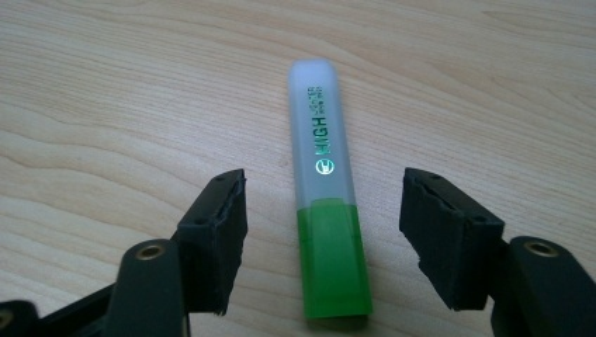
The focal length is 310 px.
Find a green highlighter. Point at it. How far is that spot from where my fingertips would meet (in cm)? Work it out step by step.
Where the fingertips would meet: pixel (321, 186), depth: about 11.2 cm
Green highlighter: pixel (336, 289), depth: about 10.6 cm
Forward = object depth - fingertip depth = 10.6 - 11.2 = -0.6 cm
Right of the fingertips: about 0.5 cm
Down from the fingertips: about 3.6 cm
Distance = sqrt(forward^2 + right^2 + down^2) = sqrt((-0.6)^2 + 0.5^2 + 3.6^2) = 3.7 cm
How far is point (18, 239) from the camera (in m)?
0.131
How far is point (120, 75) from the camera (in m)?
0.173
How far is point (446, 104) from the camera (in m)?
0.155
